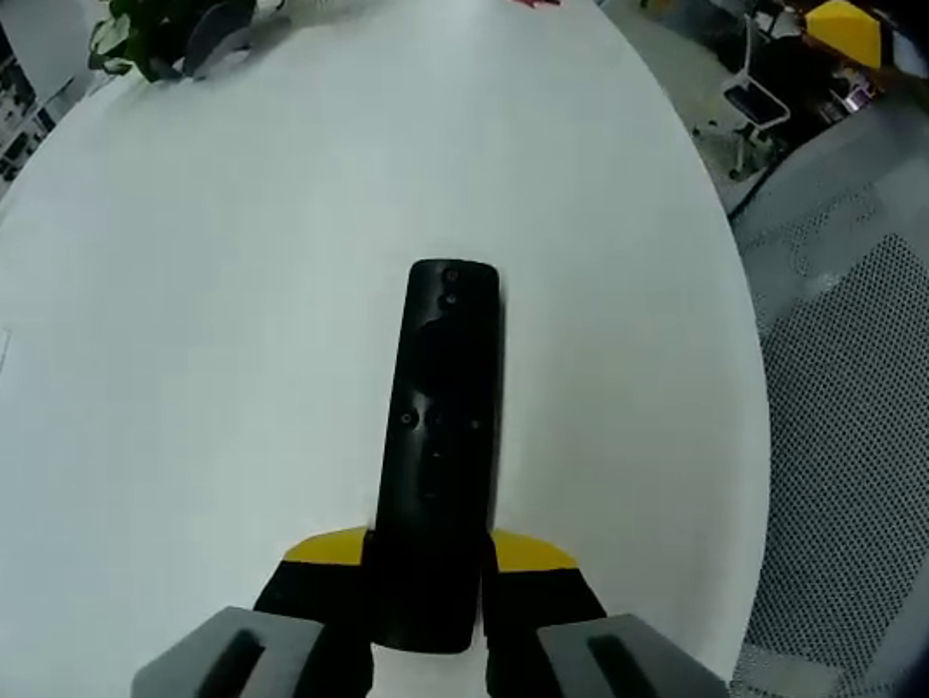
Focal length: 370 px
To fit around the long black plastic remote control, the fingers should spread 37 millimeters.
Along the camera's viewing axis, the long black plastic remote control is 104 millimeters out.
